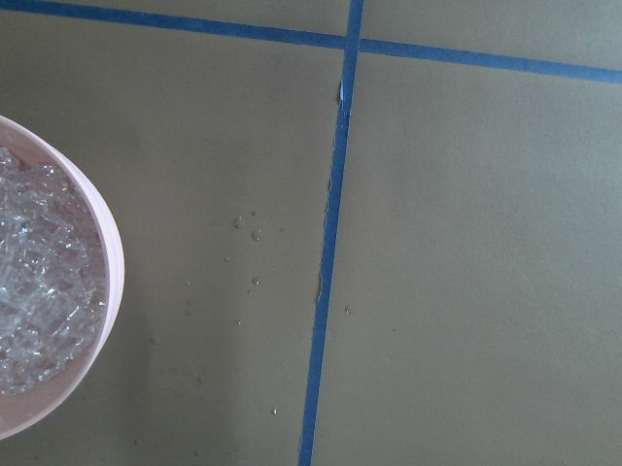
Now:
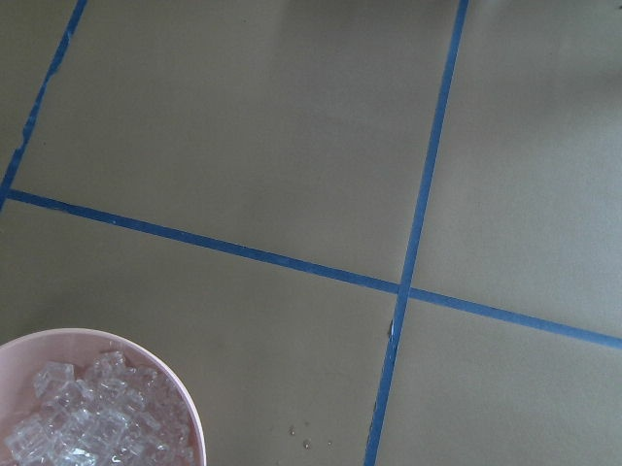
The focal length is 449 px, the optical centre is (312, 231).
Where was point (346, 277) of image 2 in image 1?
[278, 35]
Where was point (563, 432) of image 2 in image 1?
[551, 188]
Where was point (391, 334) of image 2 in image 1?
[340, 99]
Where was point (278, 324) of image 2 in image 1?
[201, 104]
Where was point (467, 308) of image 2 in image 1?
[432, 56]
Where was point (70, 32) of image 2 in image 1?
out of view
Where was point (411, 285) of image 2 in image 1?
[360, 36]
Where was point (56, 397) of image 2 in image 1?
out of view
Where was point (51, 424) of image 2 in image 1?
out of view
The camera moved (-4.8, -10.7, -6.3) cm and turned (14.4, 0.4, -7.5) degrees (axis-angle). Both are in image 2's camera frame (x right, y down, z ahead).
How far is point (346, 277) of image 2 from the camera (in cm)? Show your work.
Match in image 1: (278, 35)
Lens distortion: small
Corrected for the turn = (278, 35) rotated by (-14.4, -0.4, 7.5) degrees = (294, 155)
Disparity in y = 155 − 277 = -122 px
Pixels from centre = 155 − 231 = -76 px
Depth = (focal length × move down − pixels from centre × move ahead) ÷ disparity = (449 × (-10.7) − (-76) × (-6.3)) ÷ (-122) = (-4804.3 − 478.8) ÷ (-122) = -5283.1 ÷ (-122) = 43.3 cm
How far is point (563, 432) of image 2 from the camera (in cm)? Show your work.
Match in image 1: (551, 188)
Lens distortion: small
Corrected for the turn = (551, 188) rotated by (-14.4, -0.4, 7.5) degrees = (547, 333)
Disparity in y = 333 − 432 = -99 px
Pixels from centre = 333 − 231 = 102 px
Depth = (focal length × move down − pixels from centre × move ahead) ÷ disparity = (449 × (-10.7) − 102 × (-6.3)) ÷ (-99) = (-4804.3 − (-642.6)) ÷ (-99) = -4161.7 ÷ (-99) = 42.0 cm
